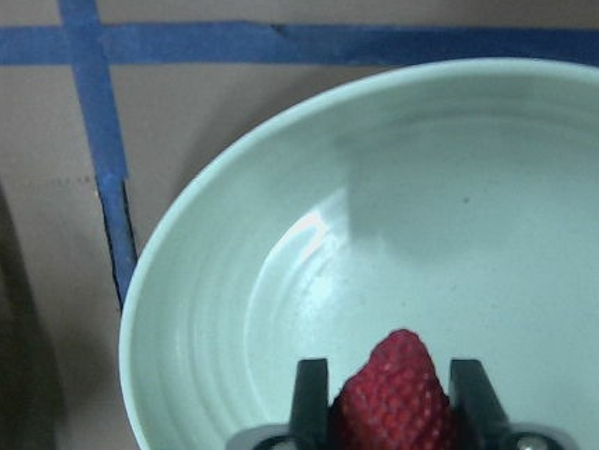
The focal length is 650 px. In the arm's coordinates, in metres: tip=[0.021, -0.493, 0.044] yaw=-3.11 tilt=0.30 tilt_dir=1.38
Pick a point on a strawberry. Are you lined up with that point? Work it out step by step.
Strawberry: pixel (391, 420)
Where the gripper would land: (392, 395)
Offset right in the picture: about -0.001 m
Offset up in the picture: about 0.014 m, ignoring height (the point only appears below the landing spot because of the viewpoint)
Picture right, in the arm's axes = (cos(yaw), sin(yaw)) = (cos(-3.11), sin(-3.11)) = (-1.000, -0.032)
Picture up, in the arm's axes = (-sin(yaw), cos(yaw)) = (0.032, -1.000)
Move = offset right * picture right + offset up * picture up = -0.001 * (-1.000, -0.032) + 0.014 * (0.032, -1.000) = (0.001, -0.014) m
Target = tip + move = (0.021, -0.493) + (0.001, -0.014) = (0.022, -0.507) m
Distance to move = sqrt(0.001^2 + (-0.014)^2) = 0.014 m
Lined up (within 0.02 m)? 0.014 < 0.02, so yes
